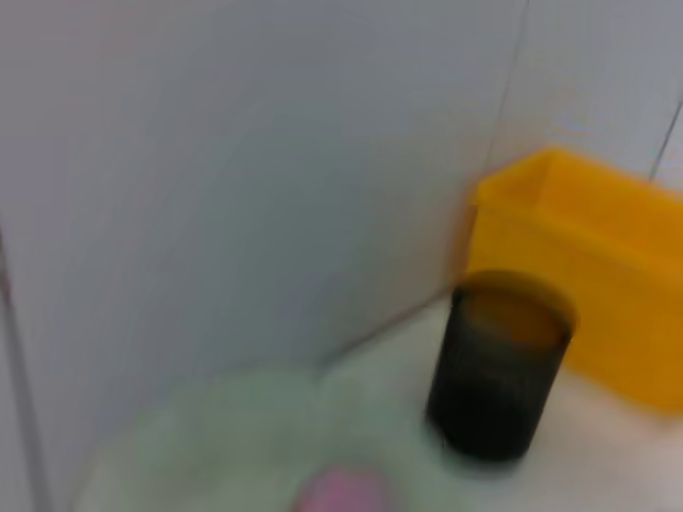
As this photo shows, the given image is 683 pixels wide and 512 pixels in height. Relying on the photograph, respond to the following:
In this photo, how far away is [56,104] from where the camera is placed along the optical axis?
0.285 metres

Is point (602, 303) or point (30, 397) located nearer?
point (30, 397)

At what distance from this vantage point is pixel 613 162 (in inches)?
30.63

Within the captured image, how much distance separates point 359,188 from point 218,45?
165mm

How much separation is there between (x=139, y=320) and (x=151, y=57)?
0.151m

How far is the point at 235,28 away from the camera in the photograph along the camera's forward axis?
1.076 feet

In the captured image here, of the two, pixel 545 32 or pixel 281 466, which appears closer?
pixel 281 466

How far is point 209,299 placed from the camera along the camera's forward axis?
1.339 ft

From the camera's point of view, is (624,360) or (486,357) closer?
(486,357)

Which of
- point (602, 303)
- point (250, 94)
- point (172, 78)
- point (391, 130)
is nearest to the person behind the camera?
point (172, 78)

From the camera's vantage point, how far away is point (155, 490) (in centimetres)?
38.8

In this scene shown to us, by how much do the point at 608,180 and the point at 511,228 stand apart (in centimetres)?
12.9

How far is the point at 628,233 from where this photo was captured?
60.3 cm

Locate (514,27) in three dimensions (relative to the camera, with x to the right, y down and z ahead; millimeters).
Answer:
(139, -179, 505)

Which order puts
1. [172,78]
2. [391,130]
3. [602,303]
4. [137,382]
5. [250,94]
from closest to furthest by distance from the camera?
[172,78], [250,94], [137,382], [391,130], [602,303]

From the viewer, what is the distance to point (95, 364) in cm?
36.9

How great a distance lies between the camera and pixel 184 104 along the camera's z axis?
33.0cm

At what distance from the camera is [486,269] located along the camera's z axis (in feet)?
1.888

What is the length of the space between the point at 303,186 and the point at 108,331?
14.8 centimetres

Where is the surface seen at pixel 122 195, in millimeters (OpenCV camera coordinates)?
(-107, -32, 330)

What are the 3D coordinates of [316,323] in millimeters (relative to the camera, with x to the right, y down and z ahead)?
(-14, 50, 502)

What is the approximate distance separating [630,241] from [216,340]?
398 mm

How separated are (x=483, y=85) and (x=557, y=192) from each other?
0.565ft
